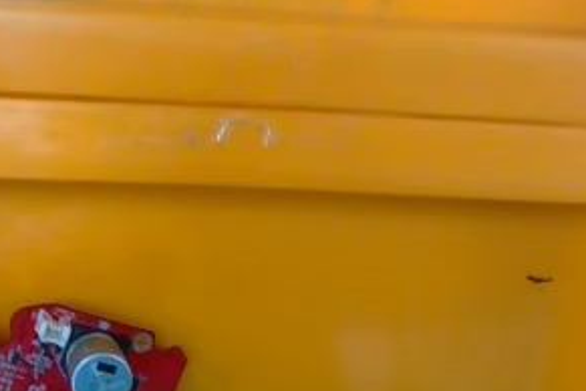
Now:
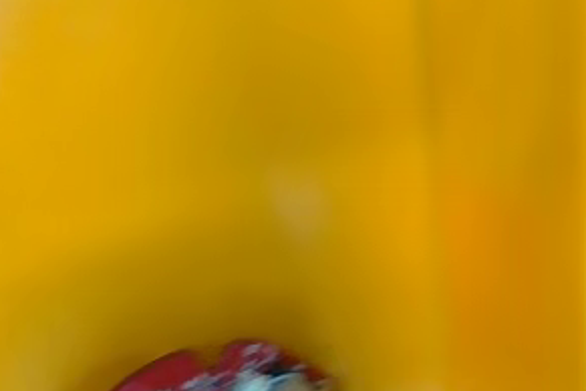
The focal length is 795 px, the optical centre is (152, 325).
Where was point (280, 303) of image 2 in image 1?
out of view
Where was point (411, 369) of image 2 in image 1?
out of view
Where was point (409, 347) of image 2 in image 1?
out of view
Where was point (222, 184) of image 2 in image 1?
out of view
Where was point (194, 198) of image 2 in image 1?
out of view
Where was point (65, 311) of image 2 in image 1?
out of view
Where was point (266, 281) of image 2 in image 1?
out of view
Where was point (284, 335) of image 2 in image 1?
out of view
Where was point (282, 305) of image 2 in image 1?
out of view
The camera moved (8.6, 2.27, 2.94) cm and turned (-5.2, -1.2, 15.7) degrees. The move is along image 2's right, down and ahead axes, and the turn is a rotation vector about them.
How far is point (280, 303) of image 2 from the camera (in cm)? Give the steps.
In image 1: out of view, so can't triangulate
Depth ≈ 23.5 cm
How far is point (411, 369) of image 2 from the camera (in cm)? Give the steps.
In image 1: out of view, so can't triangulate
Depth ≈ 25.1 cm
